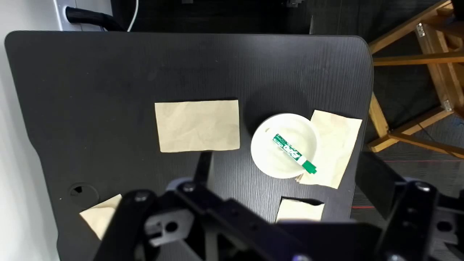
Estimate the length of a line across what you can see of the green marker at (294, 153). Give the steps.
Physical size ~ 10.7 cm
Edge pixels: (273, 135), (315, 172)
Apparent size = sqrt((315 - 273)**2 + (172 - 135)**2) = 56 px
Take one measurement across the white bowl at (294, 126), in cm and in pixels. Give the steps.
Physical size ~ 13.4 cm
Edge pixels: (269, 175), (299, 115)
Apparent size = sqrt((299 - 269)**2 + (175 - 115)**2) = 67 px
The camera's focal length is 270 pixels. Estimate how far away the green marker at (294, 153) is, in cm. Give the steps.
Distance from the camera = focal length * physical size / apparent size = 270 * 10.7 / 56 = 51.6 cm
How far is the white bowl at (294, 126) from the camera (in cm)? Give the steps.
Distance from the camera = focal length * physical size / apparent size = 270 * 13.4 / 67 = 54.0 cm
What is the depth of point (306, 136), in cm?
52.4
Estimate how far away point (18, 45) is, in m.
0.471
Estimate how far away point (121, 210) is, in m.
0.098
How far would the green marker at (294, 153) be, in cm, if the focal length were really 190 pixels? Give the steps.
Distance from the camera = focal length * physical size / apparent size = 190 * 10.7 / 56 = 36.3 cm
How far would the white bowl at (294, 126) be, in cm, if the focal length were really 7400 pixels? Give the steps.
Distance from the camera = focal length * physical size / apparent size = 7400 * 13.4 / 67 = 1480.0 cm
